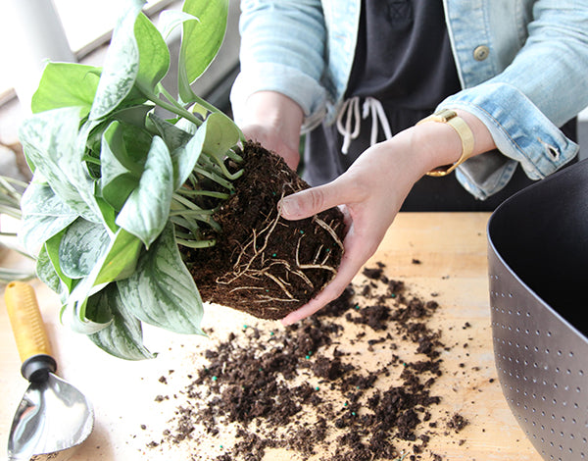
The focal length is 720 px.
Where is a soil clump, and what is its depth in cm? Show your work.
Pixel: (266, 244)
Endpoints: (256, 315), (279, 158)
Size in pixels = √((279 - 256)² + (315 - 158)²) = 159 px
Real size ≈ 12.6 cm
Depth = focal length · real size / size in pixels = 720 · 12.6 / 159 = 57.1 cm
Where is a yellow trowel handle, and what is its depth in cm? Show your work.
Pixel: (28, 331)
Endpoints: (15, 281), (41, 379)
Size in pixels = √((41 - 15)² + (379 - 281)²) = 101 px
Real size ≈ 9.9 cm
Depth = focal length · real size / size in pixels = 720 · 9.9 / 101 = 70.6 cm
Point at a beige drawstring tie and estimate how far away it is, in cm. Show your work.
Pixel: (357, 122)
Endpoints: (337, 129), (384, 112)
Size in pixels = √((384 - 337)² + (129 - 112)²) = 50 px
Real size ≈ 5.8 cm
Depth = focal length · real size / size in pixels = 720 · 5.8 / 50 = 83.5 cm
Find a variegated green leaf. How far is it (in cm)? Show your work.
Pixel: (164, 288)
Endpoints: (153, 243), (177, 332)
Size in pixels = √((177 - 153)² + (332 - 243)²) = 92 px
Real size ≈ 6.1 cm
Depth = focal length · real size / size in pixels = 720 · 6.1 / 92 = 47.7 cm
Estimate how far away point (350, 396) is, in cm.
62.3
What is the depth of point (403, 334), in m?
0.68
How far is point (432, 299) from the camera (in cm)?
71.3
